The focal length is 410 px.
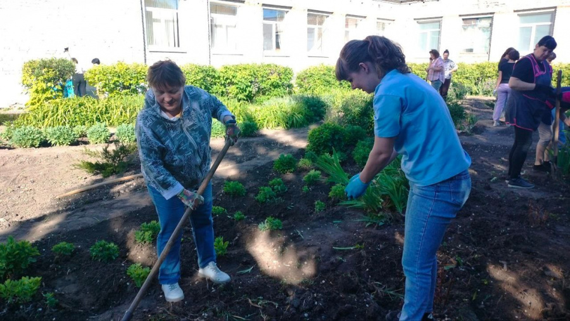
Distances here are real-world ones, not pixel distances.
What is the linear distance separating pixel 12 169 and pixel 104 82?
483cm

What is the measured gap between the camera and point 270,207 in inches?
187

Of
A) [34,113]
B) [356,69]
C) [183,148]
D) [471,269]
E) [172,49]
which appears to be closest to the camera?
[356,69]

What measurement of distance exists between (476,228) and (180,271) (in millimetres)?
2787

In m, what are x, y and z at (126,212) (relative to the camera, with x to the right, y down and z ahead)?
(-1.74, 0.57, 4.53)

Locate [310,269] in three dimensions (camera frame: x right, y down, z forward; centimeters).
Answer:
(22, 92, 350)

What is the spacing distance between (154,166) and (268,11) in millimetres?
15683

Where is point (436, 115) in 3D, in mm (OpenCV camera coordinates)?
(789, -236, 2162)

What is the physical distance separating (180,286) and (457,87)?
13.7m

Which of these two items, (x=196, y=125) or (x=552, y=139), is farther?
(x=552, y=139)

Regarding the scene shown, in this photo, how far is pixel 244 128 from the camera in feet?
26.7

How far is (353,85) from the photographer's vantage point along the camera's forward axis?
2.40 m

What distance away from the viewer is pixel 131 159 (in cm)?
627

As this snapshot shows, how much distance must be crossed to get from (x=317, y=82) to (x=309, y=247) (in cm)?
1327

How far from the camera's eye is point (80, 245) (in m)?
3.84

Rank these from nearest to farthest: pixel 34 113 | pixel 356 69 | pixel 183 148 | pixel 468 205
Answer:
pixel 356 69
pixel 183 148
pixel 468 205
pixel 34 113

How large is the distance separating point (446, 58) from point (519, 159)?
8936 mm

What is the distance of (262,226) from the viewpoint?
412 cm

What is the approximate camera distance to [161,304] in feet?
9.91

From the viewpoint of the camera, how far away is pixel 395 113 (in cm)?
212

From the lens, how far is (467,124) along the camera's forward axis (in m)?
8.91

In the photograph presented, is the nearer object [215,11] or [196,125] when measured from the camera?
[196,125]

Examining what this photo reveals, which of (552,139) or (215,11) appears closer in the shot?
(552,139)
